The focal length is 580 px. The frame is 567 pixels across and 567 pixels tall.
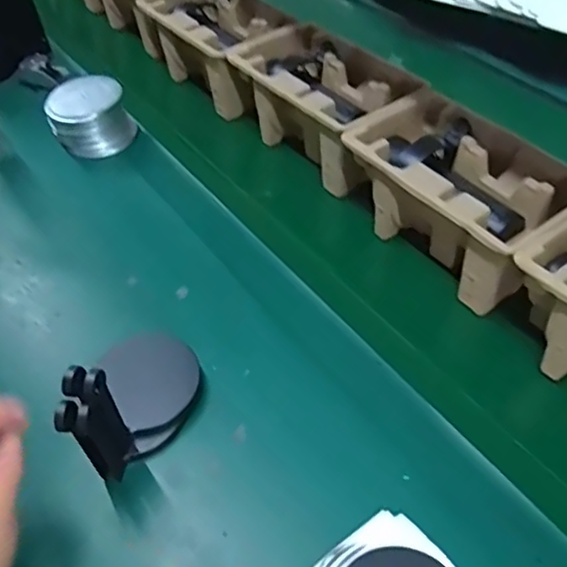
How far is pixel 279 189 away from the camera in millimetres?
749

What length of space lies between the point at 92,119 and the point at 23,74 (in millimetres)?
237

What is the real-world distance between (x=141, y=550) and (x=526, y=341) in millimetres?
414

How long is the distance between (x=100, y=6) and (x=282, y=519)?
96.3 centimetres

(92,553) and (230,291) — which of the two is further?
(230,291)

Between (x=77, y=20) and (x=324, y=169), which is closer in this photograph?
(x=324, y=169)

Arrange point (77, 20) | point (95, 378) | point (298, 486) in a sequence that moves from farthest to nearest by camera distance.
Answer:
point (77, 20)
point (298, 486)
point (95, 378)

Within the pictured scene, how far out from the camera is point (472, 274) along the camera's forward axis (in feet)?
1.851

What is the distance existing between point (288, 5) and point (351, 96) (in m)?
0.839

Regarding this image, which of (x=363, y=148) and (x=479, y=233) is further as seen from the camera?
(x=363, y=148)

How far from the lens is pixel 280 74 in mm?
701

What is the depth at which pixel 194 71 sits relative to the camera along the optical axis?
0.938 meters

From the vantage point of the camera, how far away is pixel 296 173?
0.742 metres

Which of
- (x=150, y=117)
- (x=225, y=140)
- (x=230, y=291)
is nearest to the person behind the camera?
(x=230, y=291)

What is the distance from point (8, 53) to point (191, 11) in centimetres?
29.1

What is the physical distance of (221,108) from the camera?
828 millimetres

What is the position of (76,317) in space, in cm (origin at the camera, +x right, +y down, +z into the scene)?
(-21.0, 3.5, 59.4)

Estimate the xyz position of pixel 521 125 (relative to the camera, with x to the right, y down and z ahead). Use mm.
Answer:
(442, -293, 1081)

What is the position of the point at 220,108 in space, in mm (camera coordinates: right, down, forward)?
(-89, -249, 830)

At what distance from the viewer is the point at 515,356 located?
1.969 ft

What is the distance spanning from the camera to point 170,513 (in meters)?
0.456

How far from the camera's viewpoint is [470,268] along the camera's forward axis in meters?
0.560

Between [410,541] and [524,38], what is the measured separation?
0.881 meters
